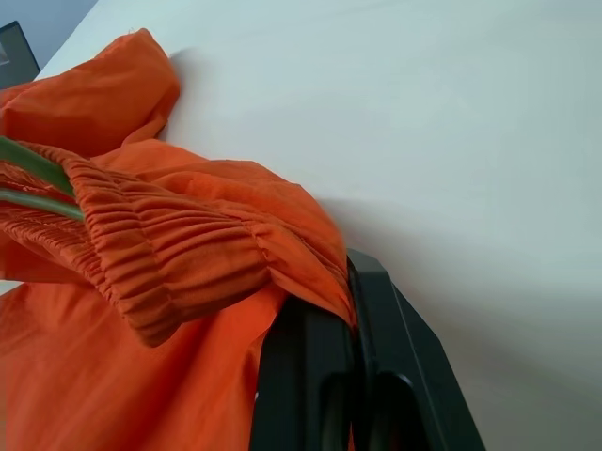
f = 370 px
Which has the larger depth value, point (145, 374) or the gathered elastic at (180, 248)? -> point (145, 374)
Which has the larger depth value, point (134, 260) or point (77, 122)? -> point (77, 122)
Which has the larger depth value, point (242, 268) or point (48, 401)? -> point (48, 401)
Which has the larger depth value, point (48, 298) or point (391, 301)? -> point (48, 298)
